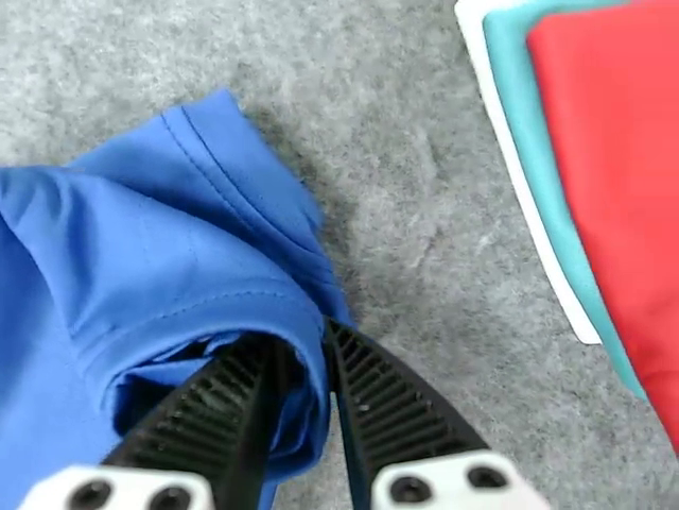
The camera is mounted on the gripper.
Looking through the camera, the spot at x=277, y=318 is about 116mm away.
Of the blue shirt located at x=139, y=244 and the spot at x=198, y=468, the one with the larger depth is the blue shirt located at x=139, y=244.
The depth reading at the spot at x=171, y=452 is 81mm.
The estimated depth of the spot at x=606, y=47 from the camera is 147mm.
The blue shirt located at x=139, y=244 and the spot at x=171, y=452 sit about 65mm from each other.
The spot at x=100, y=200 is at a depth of 133mm.
